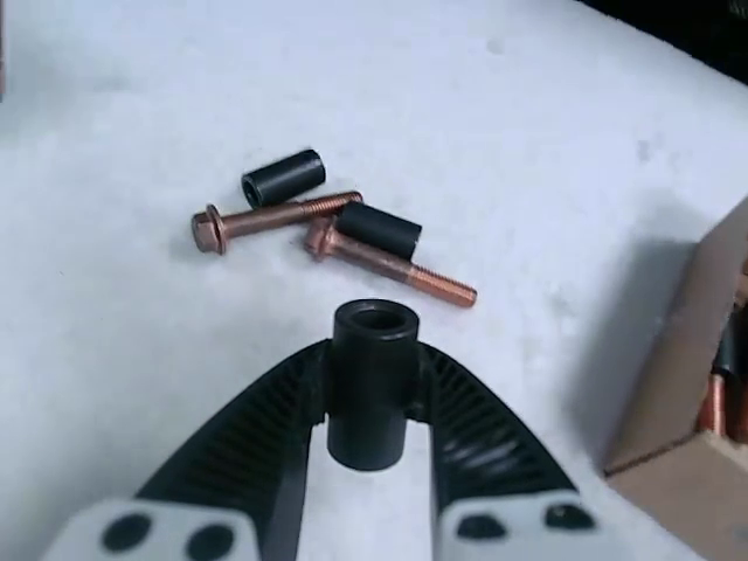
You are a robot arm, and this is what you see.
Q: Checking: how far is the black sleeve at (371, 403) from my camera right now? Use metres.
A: 0.119 metres
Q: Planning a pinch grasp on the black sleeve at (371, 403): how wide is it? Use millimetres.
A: 20 millimetres
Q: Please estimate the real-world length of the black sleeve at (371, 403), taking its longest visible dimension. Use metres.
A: 0.041 metres
